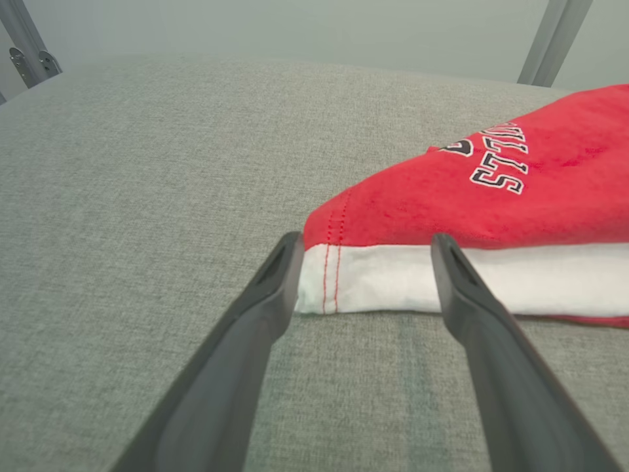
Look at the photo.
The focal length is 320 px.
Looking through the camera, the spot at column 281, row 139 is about 21 cm away.
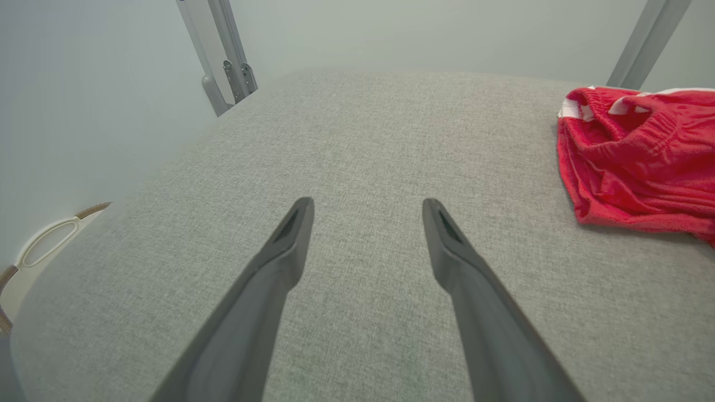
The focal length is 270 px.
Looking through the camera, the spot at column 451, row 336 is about 14 cm away.
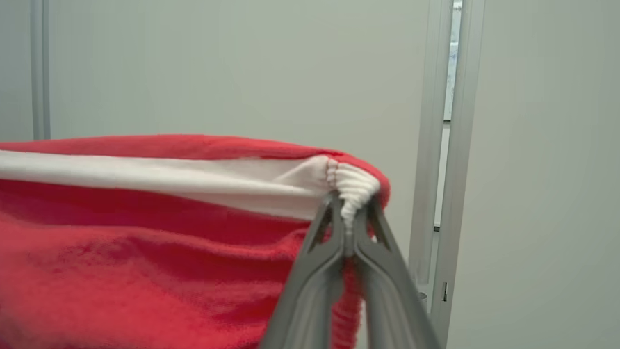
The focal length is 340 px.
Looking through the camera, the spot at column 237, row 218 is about 15 cm away.
